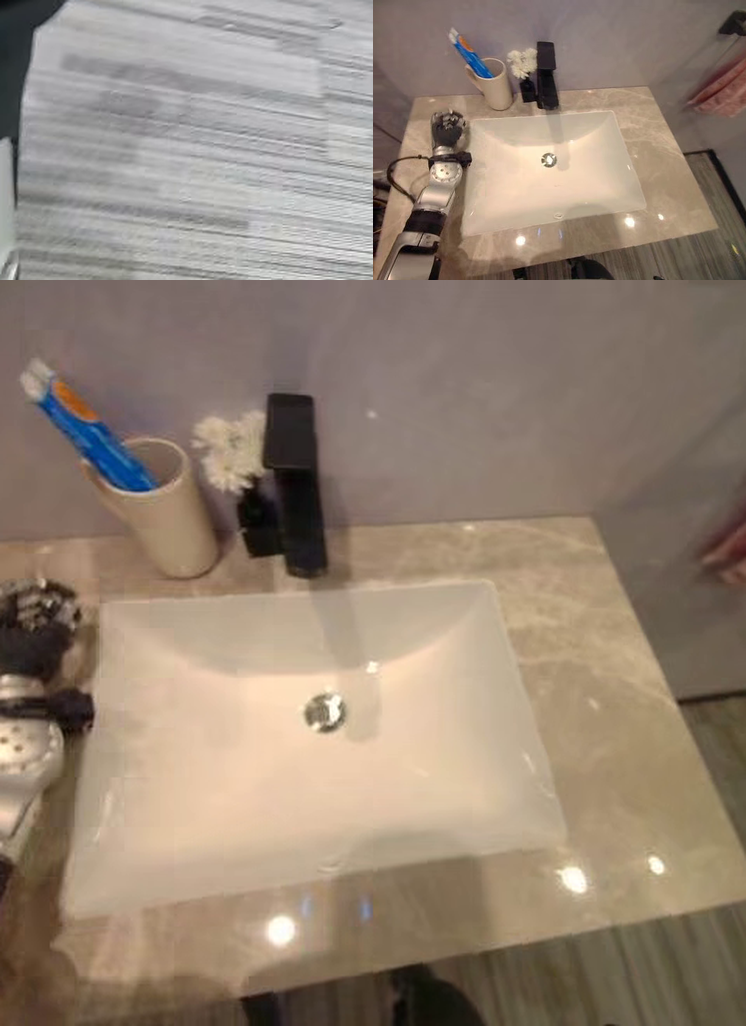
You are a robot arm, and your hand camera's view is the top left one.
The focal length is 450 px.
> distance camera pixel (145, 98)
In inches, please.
Approx. 25.7 inches
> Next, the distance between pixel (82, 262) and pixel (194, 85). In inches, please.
Approx. 11.4 inches
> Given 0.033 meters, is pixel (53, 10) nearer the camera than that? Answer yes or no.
No
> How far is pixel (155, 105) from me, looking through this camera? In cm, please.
Approx. 65.4 centimeters
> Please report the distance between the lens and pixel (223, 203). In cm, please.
Approx. 63.4 centimeters
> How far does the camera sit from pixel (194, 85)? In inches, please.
Approx. 26.7 inches
